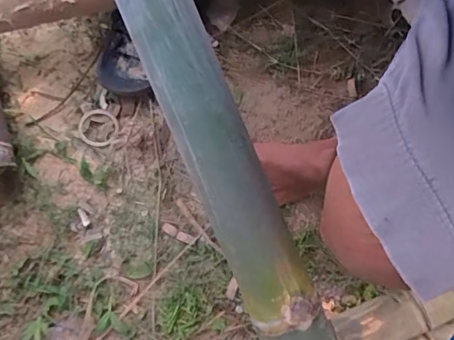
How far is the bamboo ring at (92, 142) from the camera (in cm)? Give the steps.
Endpoints: (77, 128), (119, 128)
Physical size ~ 6.4 cm
Size in the image = 119 - 77 = 42 px
Focal length ~ 460 px
Depth = focal length * physical size / size in the image = 460 * 6.4 / 42 = 70.1 cm
